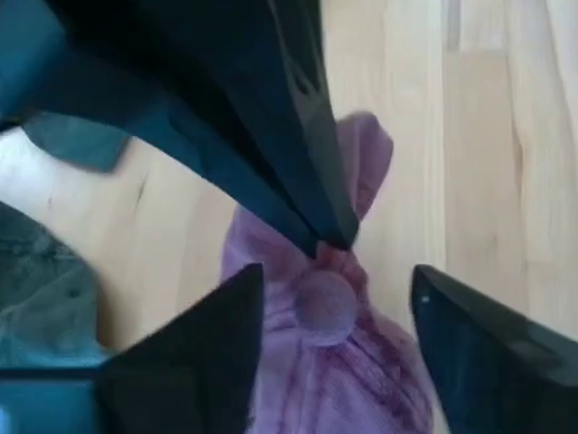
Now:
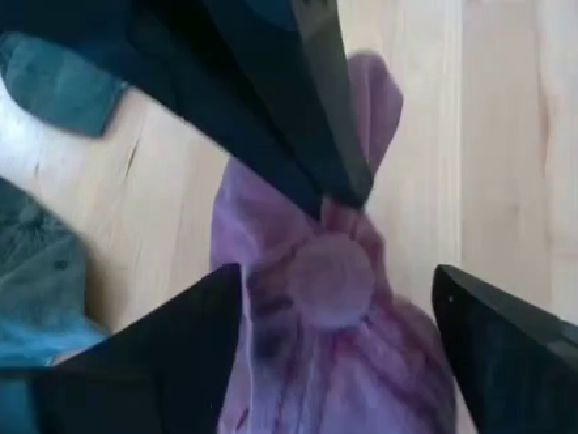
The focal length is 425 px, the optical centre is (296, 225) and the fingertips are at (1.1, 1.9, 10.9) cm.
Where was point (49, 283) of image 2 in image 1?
[62, 310]
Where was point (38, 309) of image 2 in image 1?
[53, 334]
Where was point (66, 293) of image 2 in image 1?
[79, 319]
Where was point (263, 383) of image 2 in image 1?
[269, 390]
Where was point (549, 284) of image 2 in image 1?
[528, 306]
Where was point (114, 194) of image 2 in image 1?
[124, 226]
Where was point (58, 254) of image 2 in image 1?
[70, 282]
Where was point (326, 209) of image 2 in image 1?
[320, 251]
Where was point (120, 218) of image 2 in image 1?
[130, 249]
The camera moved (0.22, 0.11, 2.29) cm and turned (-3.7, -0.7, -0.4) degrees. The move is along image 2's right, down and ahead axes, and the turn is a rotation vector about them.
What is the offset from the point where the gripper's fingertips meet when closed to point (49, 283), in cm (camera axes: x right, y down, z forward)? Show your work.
Same point in image 1: (62, 310)
Lens distortion: small
Without the rotation = (62, 310) rotated by (3.7, 0.7, 0.4) degrees = (71, 280)
Shift in x = 71 - 49 = 22 px
Pixels from centre = 71 - 296 = -225 px
Depth = (focal length · move right - pixels from centre · move ahead) / shift = (425 · 0.22 - (-225) · 2.29) / 22 = (93.5 - (-515.25)) / 22 = 608.75 / 22 = 27.7 cm
Right of the camera ≈ -16.3 cm
Down from the camera ≈ 3.8 cm
From the fingertips = (right, down, depth) - fingertips = (-16.3, 3.8, 27.7) - (1.1, 1.9, 10.9) = (-17.4, 1.9, 16.8) cm
Is that point where the fingertips would close? no
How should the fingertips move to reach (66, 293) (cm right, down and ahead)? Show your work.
Same point in image 1: (79, 319)
Lens distortion: small
Without the rotation = (79, 319) rotated by (3.7, 0.7, 0.4) degrees = (87, 289)
Shift in x = 87 - 66 = 21 px
Pixels from centre = 87 - 296 = -209 px
Depth = (focal length · move right - pixels from centre · move ahead) / shift = (425 · 0.22 - (-209) · 2.29) / 21 = (93.5 - (-478.61)) / 21 = 572.11 / 21 = 27.2 cm
Right of the camera ≈ -14.9 cm
Down from the camera ≈ 4.4 cm
From the fingertips = (right, down, depth) - fingertips = (-14.9, 4.4, 27.2) - (1.1, 1.9, 10.9) = (-16.0, 2.5, 16.3) cm
Is that point where the fingertips would close? no
